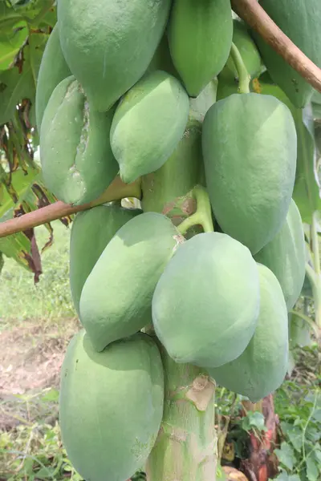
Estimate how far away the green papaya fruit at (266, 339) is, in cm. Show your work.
Edge pixels: (272, 273), (222, 386)
True span ≈ 12.5 cm
Apparent span = √((272 − 222)² + (386 − 273)²) = 124 px
Focal length ≈ 510 px
Depth = focal length × true span ÷ apparent span = 510 × 12.5 ÷ 124 = 51.4 cm
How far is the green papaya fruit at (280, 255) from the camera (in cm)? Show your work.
Edge pixels: (291, 199), (291, 309)
True span ≈ 12.9 cm
Apparent span = 309 − 199 = 110 px
Depth = focal length × true span ÷ apparent span = 510 × 12.9 ÷ 110 = 59.8 cm
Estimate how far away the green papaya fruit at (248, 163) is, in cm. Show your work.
Edge pixels: (252, 92), (252, 254)
True span ≈ 16.2 cm
Apparent span = 254 − 92 = 162 px
Depth = focal length × true span ÷ apparent span = 510 × 16.2 ÷ 162 = 51.0 cm
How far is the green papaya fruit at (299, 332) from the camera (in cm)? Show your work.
Edge pixels: (295, 313), (296, 347)
True span ≈ 15.9 cm
Apparent span = √((296 − 295)² + (347 − 313)²) = 34 px
Depth = focal length × true span ÷ apparent span = 510 × 15.9 ÷ 34 = 238.5 cm
